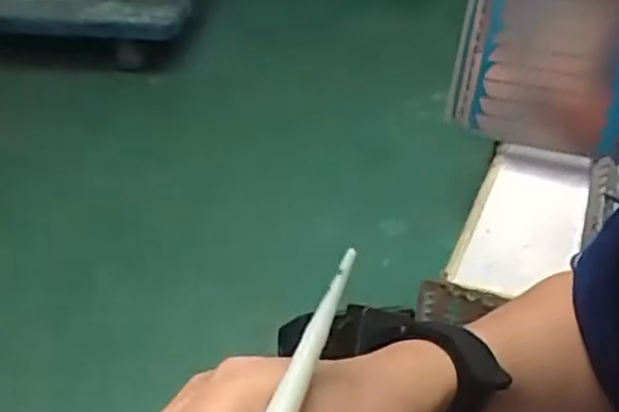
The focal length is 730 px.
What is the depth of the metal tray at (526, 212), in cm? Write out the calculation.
Opposite edges: (558, 152), (497, 294)
True size ~ 16.8 cm
Size in the image = sqrt((558 - 497)**2 + (294 - 152)**2) = 155 px
Distance from the camera = focal length * true size / size in the image = 730 * 16.8 / 155 = 79.1 cm
